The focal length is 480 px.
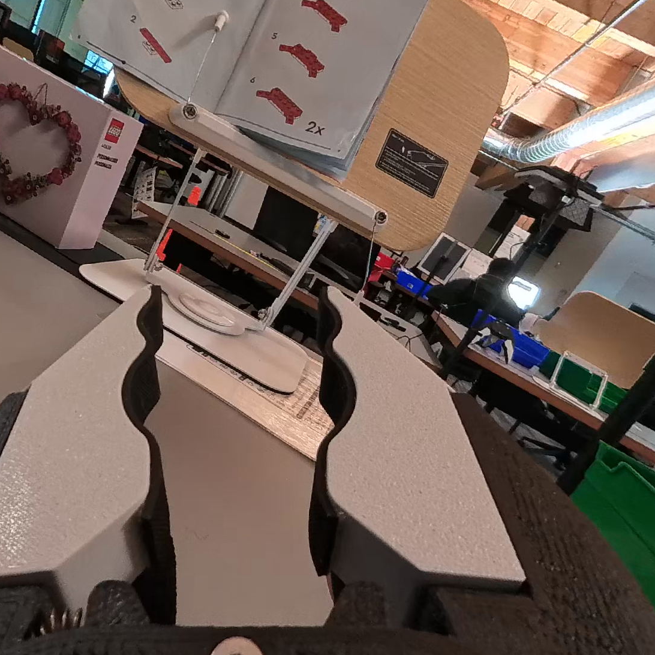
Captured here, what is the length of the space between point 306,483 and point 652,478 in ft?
0.75

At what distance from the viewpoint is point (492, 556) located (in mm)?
70

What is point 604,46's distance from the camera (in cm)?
500.8

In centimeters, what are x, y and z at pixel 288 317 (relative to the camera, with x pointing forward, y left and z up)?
(178.6, 17.6, 3.8)

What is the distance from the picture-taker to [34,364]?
0.811ft

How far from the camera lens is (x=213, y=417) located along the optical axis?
0.31 m

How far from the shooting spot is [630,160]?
17.309 ft

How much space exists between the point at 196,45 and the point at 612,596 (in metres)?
0.44

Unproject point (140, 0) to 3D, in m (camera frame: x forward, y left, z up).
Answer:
(0.368, 0.155, 0.263)

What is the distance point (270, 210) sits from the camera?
2.62 m

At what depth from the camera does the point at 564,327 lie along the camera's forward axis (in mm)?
1821

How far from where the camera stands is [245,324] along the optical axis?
0.50 metres

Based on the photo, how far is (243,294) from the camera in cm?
179.2

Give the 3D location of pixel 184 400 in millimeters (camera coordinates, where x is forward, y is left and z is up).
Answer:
(310, 100, -49)
